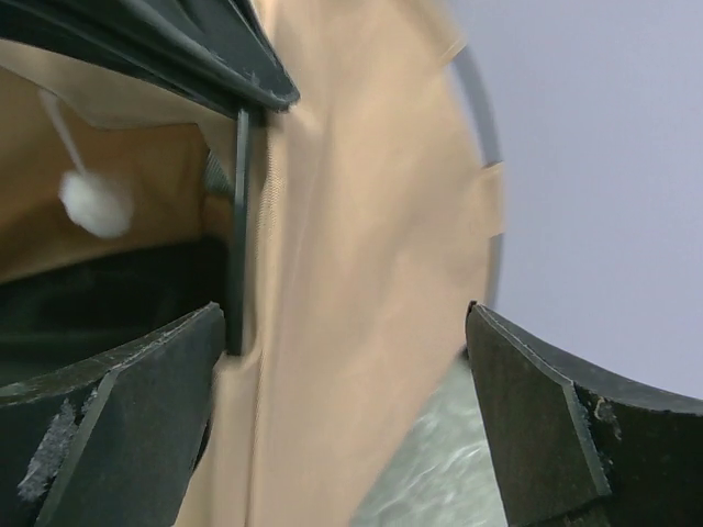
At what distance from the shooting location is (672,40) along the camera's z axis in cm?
40.5

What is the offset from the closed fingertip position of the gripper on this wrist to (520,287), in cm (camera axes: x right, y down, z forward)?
(23.5, 1.9, 46.8)

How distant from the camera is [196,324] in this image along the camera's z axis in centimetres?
12.2

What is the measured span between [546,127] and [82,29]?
1.668ft

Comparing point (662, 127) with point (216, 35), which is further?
point (662, 127)

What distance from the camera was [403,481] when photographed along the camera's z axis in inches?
21.57

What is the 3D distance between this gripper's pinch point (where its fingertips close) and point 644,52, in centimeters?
45.7

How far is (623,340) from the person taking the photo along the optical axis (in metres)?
0.531

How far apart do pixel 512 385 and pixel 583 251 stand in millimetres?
495

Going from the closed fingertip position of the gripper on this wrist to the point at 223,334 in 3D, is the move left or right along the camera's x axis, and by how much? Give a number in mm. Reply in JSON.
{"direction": "left", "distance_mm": 40}

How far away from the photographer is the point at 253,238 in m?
0.149

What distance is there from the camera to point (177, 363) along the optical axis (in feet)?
0.359

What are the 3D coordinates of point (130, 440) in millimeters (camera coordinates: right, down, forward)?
(-47, 37, 87)

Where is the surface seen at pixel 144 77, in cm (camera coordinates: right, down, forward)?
(-6.9, -5.9, 13.8)

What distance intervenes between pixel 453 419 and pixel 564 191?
31.7 centimetres

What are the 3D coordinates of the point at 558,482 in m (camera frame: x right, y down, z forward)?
(0.036, 0.040, 0.078)

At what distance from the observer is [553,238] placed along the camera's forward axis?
0.556m

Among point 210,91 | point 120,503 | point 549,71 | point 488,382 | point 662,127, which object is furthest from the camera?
point 549,71

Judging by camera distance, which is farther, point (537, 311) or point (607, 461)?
point (537, 311)

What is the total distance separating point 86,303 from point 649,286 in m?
0.588

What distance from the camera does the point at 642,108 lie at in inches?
17.30

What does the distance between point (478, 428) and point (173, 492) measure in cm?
49.8

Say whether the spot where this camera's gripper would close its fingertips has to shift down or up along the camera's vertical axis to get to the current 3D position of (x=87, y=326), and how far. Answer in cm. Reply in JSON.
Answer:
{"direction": "down", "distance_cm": 4.0}

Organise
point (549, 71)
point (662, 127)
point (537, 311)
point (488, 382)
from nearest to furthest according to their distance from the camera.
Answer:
point (488, 382)
point (662, 127)
point (549, 71)
point (537, 311)

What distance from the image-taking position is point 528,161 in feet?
1.796

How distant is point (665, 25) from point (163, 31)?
47.4cm
